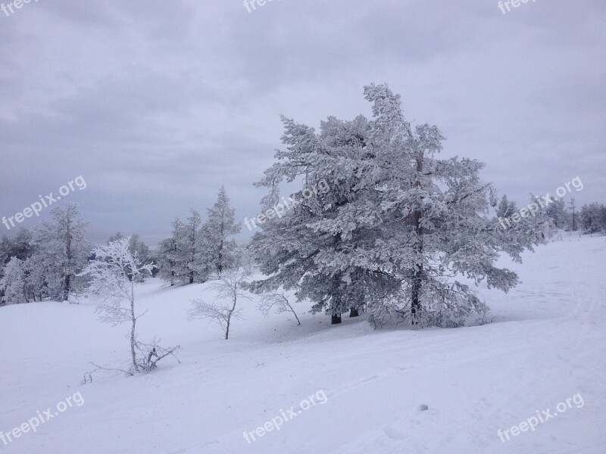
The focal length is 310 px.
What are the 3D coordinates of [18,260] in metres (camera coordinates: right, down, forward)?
(-32.89, 3.90, 36.22)

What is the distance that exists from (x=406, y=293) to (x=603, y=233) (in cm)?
7755

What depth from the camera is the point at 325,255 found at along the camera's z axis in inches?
416

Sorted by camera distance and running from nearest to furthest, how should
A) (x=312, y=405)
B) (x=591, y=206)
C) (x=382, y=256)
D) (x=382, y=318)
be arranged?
(x=312, y=405) → (x=382, y=256) → (x=382, y=318) → (x=591, y=206)

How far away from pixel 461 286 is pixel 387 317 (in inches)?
140

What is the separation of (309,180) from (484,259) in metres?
5.93

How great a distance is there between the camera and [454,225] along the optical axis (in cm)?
1016

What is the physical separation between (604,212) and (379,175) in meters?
83.1

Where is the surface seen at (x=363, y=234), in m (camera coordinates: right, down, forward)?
(2.22, 0.29, 11.41)

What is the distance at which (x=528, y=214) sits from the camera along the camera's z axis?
9.04 m

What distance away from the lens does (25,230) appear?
4644 centimetres

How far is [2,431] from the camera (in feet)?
23.3

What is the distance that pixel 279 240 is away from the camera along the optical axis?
10.9 metres

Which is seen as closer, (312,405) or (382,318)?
(312,405)

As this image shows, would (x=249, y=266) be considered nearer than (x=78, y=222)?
Yes

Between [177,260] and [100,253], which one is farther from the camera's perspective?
[177,260]

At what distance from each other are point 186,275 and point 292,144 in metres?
30.9

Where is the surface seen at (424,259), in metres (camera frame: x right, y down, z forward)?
(3.74, 0.99, 9.64)

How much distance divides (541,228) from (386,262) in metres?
4.25

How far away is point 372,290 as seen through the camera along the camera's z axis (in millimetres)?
11008

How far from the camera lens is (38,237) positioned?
1179 inches

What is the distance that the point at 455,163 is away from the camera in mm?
10102

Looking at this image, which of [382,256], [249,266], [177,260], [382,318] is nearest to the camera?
[382,256]
